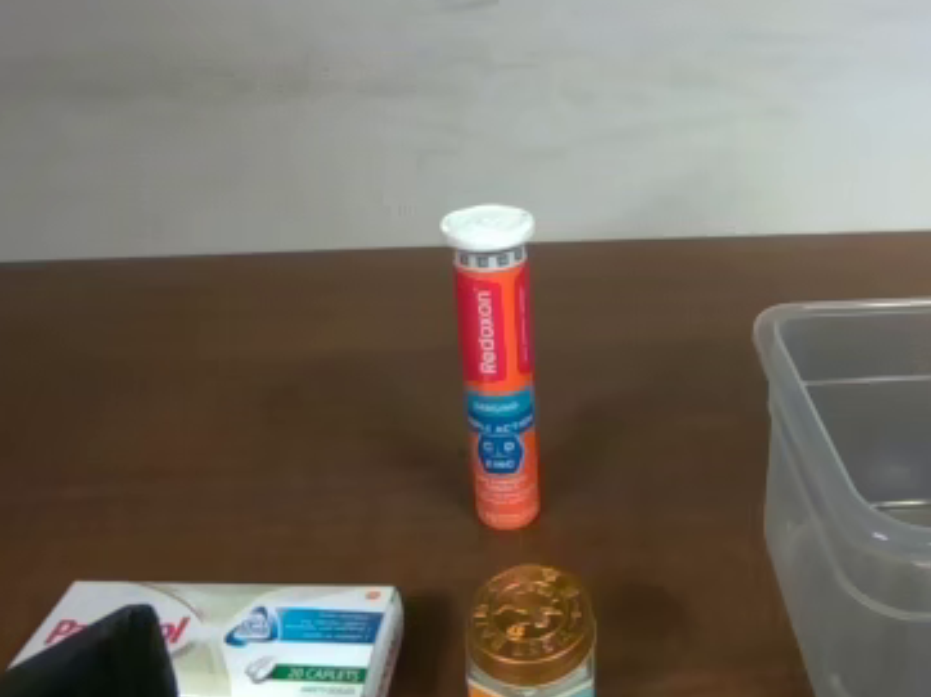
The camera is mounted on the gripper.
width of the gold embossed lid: 0.04 m
